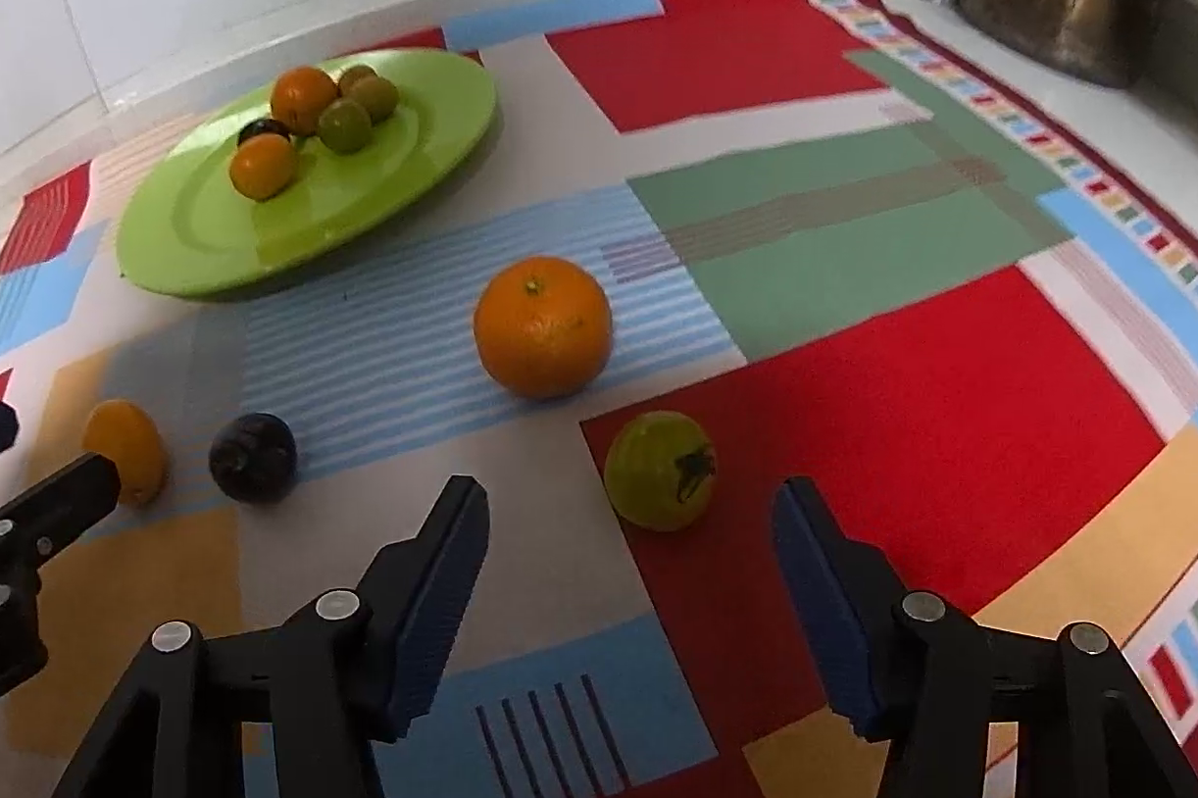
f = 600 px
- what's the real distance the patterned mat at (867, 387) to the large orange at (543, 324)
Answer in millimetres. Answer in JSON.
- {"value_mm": 102}
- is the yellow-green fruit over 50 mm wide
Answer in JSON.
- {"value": false}
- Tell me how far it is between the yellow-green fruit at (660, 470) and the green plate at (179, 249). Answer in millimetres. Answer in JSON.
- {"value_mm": 249}
